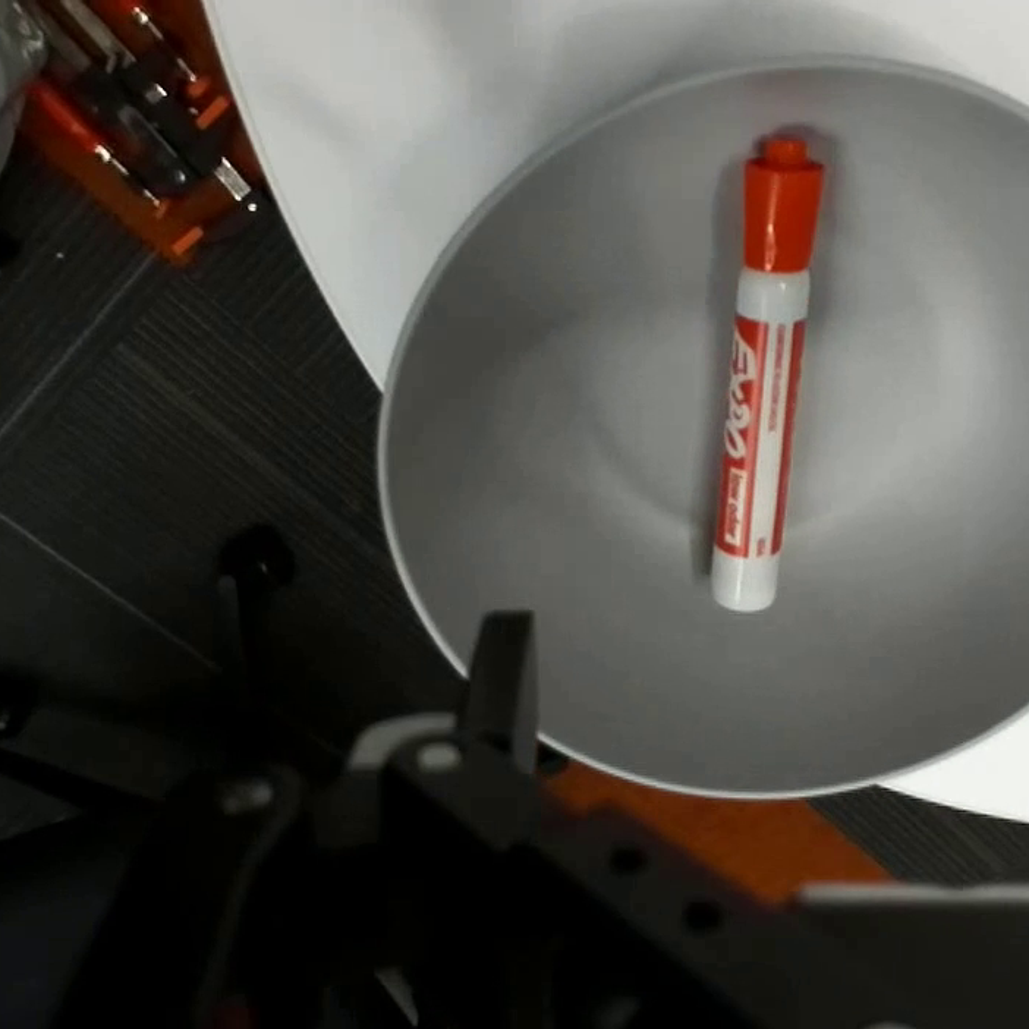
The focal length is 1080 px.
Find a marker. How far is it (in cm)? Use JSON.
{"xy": [762, 411], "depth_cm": 26.6}
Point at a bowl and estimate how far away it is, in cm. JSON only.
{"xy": [963, 469], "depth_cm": 28.6}
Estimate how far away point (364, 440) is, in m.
1.087
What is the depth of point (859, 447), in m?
0.293
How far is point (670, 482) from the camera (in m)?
0.295
